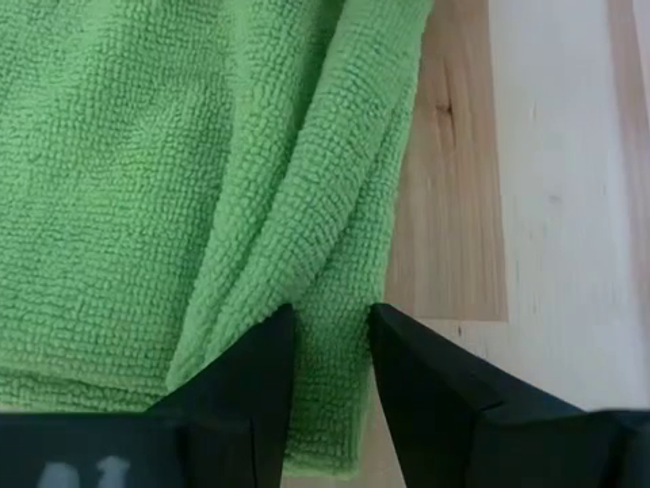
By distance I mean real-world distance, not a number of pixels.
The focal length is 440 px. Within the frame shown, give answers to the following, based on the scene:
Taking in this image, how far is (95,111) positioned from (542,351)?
0.462 feet

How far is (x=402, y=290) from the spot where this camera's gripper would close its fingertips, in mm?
24

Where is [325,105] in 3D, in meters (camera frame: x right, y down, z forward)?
(0.000, -0.037, 0.119)

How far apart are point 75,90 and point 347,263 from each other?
0.302 ft

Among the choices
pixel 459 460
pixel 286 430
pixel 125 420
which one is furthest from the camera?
pixel 286 430

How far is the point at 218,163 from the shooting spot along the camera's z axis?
12.4 cm

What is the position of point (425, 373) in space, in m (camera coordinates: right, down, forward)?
(0.016, 0.021, 0.073)

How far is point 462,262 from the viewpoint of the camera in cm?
12.3

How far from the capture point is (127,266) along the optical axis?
0.368 feet

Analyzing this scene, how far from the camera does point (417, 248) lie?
12.2 centimetres

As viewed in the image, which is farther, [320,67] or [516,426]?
[320,67]

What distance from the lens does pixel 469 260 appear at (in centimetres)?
12.3

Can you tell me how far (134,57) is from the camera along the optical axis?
12.4cm

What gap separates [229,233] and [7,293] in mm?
60

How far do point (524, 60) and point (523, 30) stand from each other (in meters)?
0.010

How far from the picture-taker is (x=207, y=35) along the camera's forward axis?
13.1 cm

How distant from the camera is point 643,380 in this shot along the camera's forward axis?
0.123 meters

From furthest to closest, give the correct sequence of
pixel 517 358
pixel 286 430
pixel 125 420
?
pixel 517 358, pixel 286 430, pixel 125 420

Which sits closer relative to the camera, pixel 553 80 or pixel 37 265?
pixel 37 265

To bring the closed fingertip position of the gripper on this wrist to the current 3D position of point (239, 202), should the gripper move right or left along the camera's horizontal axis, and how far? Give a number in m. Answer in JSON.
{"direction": "left", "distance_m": 0.023}

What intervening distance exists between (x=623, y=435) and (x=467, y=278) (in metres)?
0.087

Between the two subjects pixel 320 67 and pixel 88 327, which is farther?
pixel 320 67

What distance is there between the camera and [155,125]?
4.87 inches

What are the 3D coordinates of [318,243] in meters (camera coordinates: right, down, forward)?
(-0.002, 0.000, 0.111)

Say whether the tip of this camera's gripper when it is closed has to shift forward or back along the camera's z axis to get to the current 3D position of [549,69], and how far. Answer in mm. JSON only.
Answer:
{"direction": "forward", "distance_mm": 28}

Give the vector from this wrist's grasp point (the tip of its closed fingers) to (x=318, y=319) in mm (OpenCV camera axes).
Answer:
(-2, -1, 2)

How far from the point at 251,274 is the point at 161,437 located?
0.246 ft
